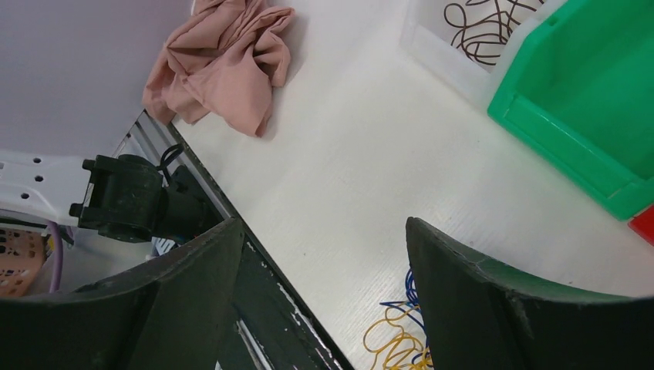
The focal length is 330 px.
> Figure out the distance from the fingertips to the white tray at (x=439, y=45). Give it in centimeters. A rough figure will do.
23 cm.
